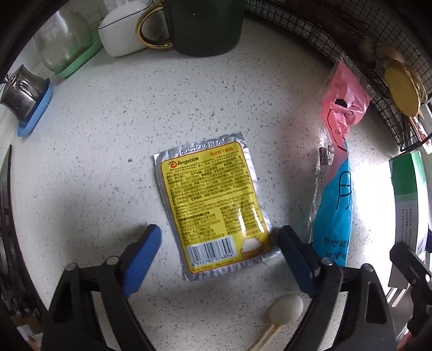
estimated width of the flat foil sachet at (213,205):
7 centimeters.
